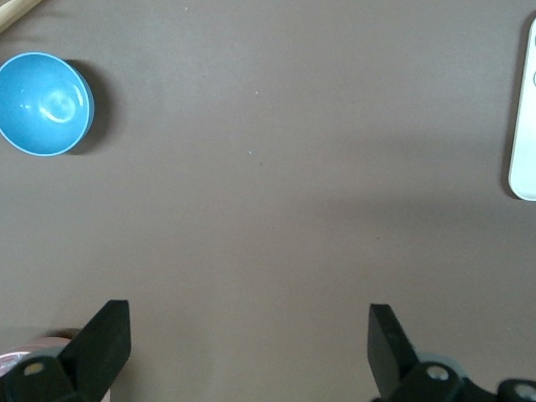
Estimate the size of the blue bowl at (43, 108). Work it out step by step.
Actual span ≈ 13.1 cm
Edge pixels: (6, 138), (75, 69)
Span in pixels = sqrt((75 - 6)^2 + (138 - 69)^2) = 98 px
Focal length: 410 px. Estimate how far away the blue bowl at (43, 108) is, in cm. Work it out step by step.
Distance = focal length * actual span / span in pixels = 410 * 13.1 / 98 = 54.8 cm
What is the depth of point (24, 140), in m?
0.55
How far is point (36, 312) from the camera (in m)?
0.64
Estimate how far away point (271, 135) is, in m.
0.58
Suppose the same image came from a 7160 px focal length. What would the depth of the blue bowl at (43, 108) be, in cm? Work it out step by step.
Distance = focal length * actual span / span in pixels = 7160 * 13.1 / 98 = 957.1 cm
